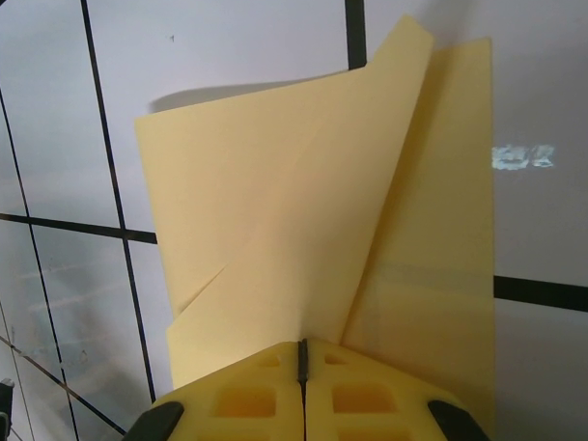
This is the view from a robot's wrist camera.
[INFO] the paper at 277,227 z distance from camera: 3.5 in
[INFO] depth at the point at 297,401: 2.5 in
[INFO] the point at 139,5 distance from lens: 4.2 in
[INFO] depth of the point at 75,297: 7.2 in
